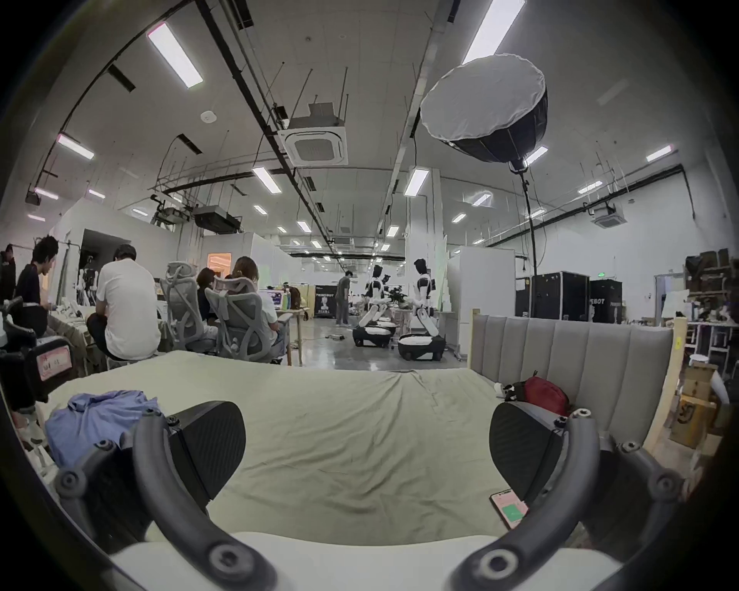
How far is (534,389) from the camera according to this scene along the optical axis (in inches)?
22.54

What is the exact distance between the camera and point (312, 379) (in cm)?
104.0

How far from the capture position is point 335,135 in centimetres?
263.3

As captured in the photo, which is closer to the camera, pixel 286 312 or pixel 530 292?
pixel 286 312

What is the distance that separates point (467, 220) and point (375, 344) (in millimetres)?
5562

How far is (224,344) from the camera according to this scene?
4.950ft

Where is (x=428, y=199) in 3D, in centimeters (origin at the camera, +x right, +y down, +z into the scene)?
(182.8, -297.8, 617.9)

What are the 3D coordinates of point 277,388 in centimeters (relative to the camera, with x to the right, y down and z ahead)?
(-41.4, 41.4, 87.4)

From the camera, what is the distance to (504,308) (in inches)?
122.18

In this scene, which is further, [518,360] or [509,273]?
[509,273]

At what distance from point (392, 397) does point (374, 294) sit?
3.230m

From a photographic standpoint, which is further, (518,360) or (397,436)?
(518,360)

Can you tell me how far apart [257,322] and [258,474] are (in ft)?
4.168

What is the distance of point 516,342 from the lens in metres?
0.841

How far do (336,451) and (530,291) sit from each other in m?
4.886

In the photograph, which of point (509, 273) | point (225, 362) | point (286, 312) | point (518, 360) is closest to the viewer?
point (518, 360)

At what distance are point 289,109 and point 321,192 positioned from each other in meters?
3.580

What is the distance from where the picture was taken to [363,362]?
3.134 meters

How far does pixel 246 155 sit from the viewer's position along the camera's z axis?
485.4cm

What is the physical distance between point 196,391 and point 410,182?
4.857 meters

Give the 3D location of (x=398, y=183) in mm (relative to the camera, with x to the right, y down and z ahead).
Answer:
(945, -3608, 6432)

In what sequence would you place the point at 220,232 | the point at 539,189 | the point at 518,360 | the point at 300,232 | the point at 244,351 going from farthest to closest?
the point at 300,232 → the point at 220,232 → the point at 539,189 → the point at 244,351 → the point at 518,360

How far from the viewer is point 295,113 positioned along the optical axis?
377.4cm
